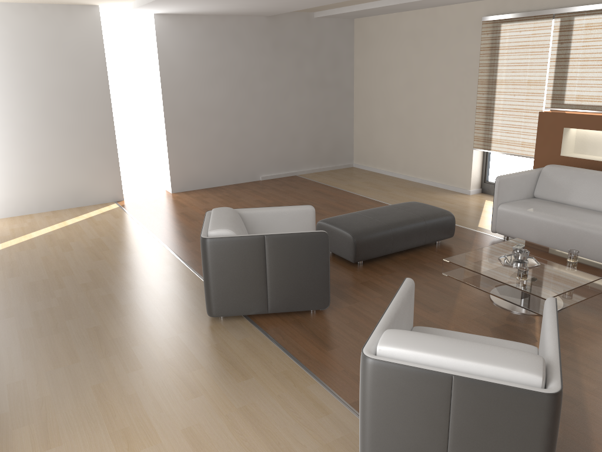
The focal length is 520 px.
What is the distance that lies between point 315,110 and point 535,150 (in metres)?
3.79

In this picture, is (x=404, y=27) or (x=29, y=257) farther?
(x=404, y=27)

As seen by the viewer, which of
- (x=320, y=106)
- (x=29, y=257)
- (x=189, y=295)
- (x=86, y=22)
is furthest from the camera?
(x=320, y=106)

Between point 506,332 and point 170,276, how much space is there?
2.83 meters

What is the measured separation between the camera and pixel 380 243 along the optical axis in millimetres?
4812

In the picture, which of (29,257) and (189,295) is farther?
(29,257)

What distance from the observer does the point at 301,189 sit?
7.84 metres

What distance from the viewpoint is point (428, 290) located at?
14.0ft

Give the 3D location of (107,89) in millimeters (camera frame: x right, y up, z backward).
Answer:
(-2607, 1832, -7017)

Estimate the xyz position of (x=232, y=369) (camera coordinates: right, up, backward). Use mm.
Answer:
(-424, -889, -3226)

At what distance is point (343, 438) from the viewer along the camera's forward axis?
8.56 feet

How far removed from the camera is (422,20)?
24.6ft

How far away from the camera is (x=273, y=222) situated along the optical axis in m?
4.36

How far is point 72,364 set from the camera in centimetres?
333

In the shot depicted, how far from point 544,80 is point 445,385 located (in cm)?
517

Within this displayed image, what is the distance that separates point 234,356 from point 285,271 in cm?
72

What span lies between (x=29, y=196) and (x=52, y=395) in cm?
457

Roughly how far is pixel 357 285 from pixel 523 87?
3612mm

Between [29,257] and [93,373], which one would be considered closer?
[93,373]

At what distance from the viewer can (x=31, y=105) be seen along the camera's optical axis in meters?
6.60

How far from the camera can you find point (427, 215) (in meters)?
5.16

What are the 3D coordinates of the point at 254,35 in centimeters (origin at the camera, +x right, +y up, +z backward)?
(-70, 290, -792)

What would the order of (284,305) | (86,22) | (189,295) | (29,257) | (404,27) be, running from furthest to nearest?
(404,27), (86,22), (29,257), (189,295), (284,305)
